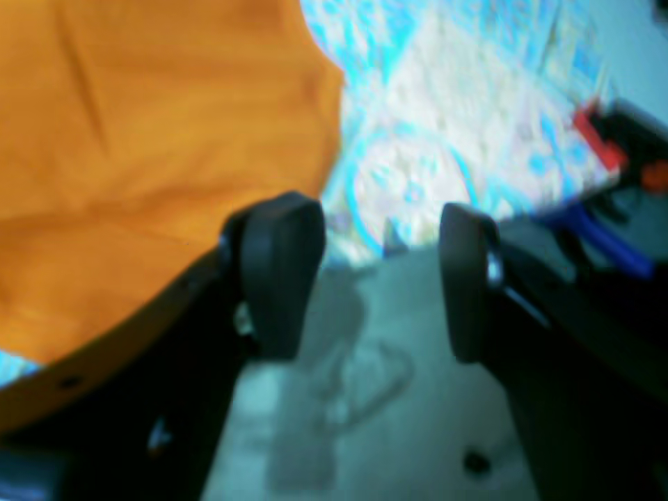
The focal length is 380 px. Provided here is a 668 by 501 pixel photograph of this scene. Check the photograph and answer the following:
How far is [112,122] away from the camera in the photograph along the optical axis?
19.2 centimetres

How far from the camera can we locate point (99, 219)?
18.2 cm

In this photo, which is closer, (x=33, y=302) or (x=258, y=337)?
(x=258, y=337)

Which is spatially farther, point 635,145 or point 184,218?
point 635,145

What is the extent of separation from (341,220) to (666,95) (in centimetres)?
33.3

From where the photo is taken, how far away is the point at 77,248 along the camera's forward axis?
0.582ft

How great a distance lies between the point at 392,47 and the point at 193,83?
0.125m

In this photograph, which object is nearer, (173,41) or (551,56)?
(173,41)

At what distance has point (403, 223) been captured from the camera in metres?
0.224

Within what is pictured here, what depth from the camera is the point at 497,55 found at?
266mm

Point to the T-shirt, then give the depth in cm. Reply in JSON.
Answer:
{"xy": [95, 139], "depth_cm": 18.9}

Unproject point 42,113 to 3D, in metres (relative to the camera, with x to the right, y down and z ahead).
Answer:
(-0.133, -0.063, 0.185)

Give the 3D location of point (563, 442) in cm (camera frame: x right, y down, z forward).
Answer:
(4.2, 3.5, 6.6)

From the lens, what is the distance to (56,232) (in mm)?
176

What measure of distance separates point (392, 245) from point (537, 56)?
0.195 metres

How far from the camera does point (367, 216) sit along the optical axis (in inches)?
8.64

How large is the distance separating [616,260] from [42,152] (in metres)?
0.432

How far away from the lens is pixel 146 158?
0.632ft
